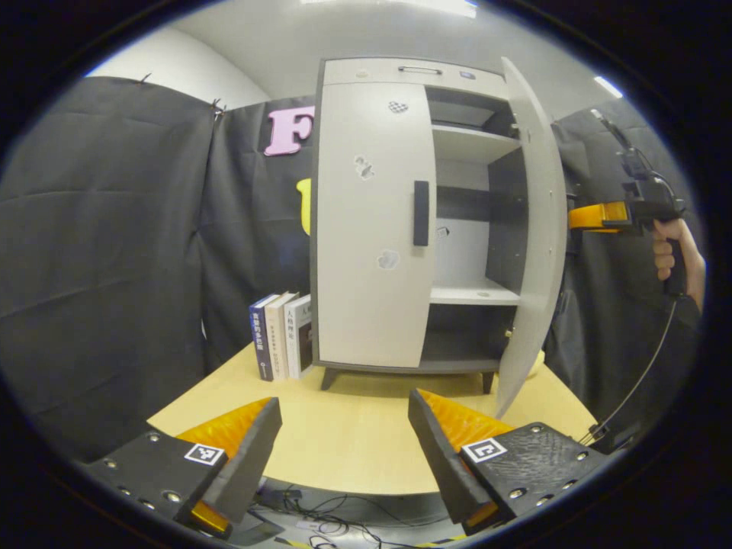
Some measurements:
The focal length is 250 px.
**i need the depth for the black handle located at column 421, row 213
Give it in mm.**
477 mm.

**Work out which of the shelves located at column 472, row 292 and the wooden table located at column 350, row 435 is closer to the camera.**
The wooden table.

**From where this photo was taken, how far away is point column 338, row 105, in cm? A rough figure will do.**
47 cm.

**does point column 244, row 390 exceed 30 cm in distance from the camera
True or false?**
True.

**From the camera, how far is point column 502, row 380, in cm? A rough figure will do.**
51 cm.

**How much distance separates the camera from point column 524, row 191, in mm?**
504 mm.

